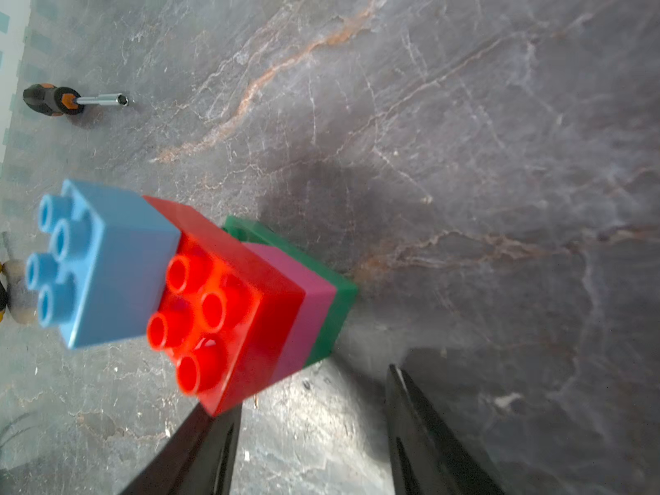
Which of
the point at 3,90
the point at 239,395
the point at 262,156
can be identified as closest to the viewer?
the point at 239,395

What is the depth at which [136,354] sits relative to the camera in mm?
186

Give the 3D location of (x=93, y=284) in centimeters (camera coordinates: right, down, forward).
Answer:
(-5.7, 0.8, 6.2)

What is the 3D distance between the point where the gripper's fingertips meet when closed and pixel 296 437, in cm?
3.8

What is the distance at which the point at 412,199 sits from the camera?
0.106 m

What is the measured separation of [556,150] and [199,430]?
0.404 feet

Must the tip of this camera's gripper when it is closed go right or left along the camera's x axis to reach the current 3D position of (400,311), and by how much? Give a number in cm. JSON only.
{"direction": "right", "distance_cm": 3.2}

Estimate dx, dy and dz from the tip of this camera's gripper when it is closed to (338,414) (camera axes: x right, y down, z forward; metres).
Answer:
(0.010, 0.014, 0.016)

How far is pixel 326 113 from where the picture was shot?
0.127 meters

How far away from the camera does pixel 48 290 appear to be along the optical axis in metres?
0.063

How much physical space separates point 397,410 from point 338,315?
0.034 metres

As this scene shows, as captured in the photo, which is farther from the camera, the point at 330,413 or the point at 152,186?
the point at 152,186

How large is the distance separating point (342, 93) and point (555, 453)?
136 mm

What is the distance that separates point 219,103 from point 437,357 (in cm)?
17.2

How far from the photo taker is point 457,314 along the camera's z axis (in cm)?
9.6

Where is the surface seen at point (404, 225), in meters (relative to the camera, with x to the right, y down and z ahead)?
(0.027, -0.008, 0.106)

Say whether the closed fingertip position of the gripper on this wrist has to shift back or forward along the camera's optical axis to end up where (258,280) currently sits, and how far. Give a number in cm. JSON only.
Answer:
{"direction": "back", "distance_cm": 2.7}

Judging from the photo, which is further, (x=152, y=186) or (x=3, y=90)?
(x=3, y=90)

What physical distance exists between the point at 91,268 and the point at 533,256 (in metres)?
0.119

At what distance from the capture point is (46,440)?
0.246 metres

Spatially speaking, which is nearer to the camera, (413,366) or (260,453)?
(413,366)

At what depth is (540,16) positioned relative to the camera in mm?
92

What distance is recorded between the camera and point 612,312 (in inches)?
3.12

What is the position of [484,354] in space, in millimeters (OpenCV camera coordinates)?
(48, 31, 92)

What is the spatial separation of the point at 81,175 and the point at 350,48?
11.75 inches

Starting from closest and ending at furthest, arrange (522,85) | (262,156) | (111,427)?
1. (522,85)
2. (262,156)
3. (111,427)

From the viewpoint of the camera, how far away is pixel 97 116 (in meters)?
0.256
